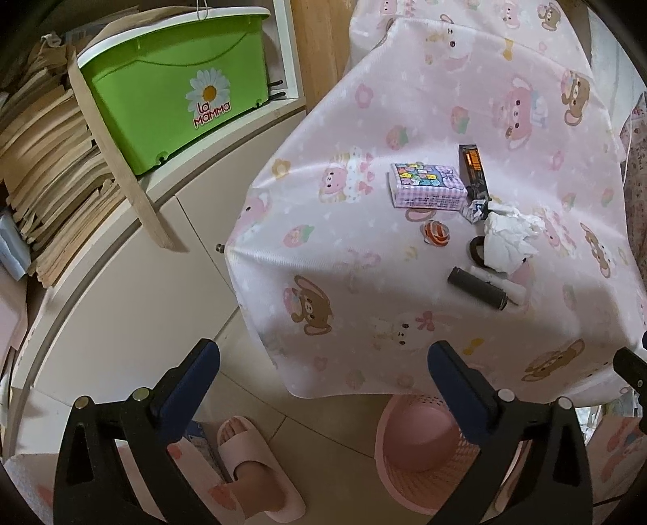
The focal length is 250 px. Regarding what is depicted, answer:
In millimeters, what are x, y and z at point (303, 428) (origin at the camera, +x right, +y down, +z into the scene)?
(-41, 350, 467)

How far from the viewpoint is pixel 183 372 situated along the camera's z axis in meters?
0.07

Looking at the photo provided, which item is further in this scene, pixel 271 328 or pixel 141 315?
pixel 141 315

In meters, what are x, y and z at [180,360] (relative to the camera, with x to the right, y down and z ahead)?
(-0.328, 0.211, 0.482)

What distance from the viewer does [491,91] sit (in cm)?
17.4

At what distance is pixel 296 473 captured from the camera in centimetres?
39.9

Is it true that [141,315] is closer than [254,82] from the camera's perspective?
Yes

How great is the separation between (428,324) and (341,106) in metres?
0.23

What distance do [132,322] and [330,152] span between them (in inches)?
16.81

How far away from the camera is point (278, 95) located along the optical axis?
1.743ft

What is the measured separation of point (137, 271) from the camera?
0.33 m

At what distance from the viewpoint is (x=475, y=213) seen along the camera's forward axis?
210 mm

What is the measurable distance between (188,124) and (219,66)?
0.456 feet

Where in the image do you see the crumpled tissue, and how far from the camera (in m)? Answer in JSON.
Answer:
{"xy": [507, 240], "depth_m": 0.168}

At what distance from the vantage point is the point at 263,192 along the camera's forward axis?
0.893 ft

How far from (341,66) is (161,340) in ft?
2.73

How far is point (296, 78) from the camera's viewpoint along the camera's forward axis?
493mm
